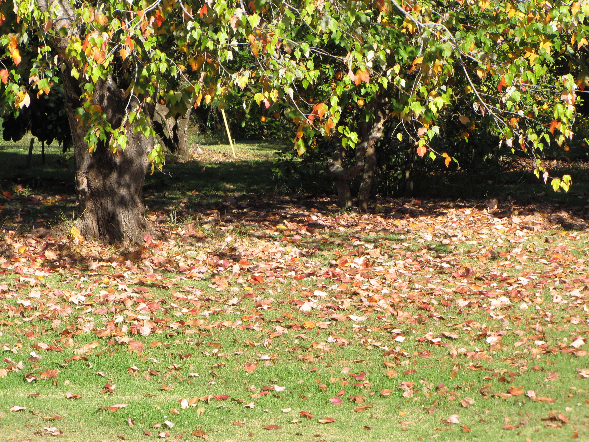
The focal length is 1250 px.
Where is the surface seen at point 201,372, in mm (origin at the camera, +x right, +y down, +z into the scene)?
(-717, 1169, 9696)

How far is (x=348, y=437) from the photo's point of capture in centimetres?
773

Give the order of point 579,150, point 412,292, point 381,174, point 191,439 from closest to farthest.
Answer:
point 191,439 < point 412,292 < point 381,174 < point 579,150

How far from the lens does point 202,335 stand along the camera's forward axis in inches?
437

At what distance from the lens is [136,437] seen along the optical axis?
781 centimetres

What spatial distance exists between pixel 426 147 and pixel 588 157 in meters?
11.9

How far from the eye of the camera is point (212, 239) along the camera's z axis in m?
17.8

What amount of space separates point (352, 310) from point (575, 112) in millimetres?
6723

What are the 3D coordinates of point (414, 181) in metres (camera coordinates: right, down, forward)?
(2.45, -0.80, 25.44)

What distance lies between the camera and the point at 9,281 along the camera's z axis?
13791mm

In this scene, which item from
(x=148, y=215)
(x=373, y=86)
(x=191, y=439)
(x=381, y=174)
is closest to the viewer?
(x=191, y=439)

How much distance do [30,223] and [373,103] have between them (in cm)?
589

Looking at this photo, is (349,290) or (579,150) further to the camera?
(579,150)

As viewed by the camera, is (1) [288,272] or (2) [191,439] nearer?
(2) [191,439]

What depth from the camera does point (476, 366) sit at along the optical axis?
943cm

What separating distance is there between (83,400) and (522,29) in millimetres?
6188

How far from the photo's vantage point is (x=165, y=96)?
11.7 metres

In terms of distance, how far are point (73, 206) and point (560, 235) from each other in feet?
26.3

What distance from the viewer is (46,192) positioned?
24.5 meters

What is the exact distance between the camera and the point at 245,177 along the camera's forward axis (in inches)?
1195

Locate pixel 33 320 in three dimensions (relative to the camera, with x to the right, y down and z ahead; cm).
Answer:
(-244, 93, 1169)

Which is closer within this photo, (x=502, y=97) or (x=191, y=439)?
(x=191, y=439)

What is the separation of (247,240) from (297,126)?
2.32 meters
